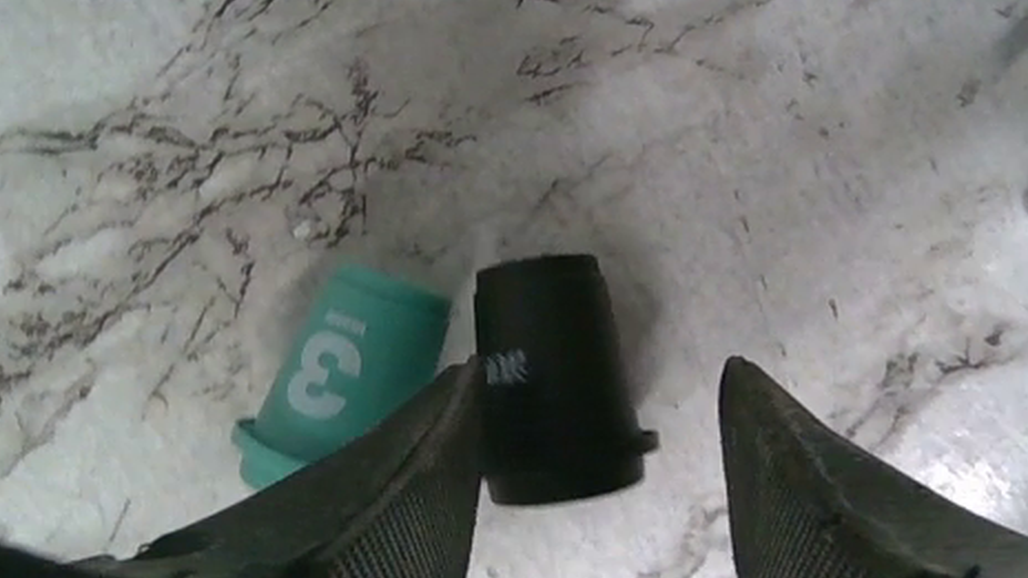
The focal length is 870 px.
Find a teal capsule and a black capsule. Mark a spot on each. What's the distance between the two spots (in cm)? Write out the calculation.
Teal capsule: at (342, 373), depth ≈ 15.5 cm
Black capsule: at (554, 377), depth ≈ 15.7 cm
Gap across the image ≈ 3.8 cm
Depth gap = 15.7 − 15.5 = 0.2 cm
Total distance = √(gap across the image² + depth gap²) = √(3.8² + 0.2²) = 3.8 cm
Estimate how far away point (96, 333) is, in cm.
18.4
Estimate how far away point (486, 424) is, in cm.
15.8
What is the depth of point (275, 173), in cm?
18.1
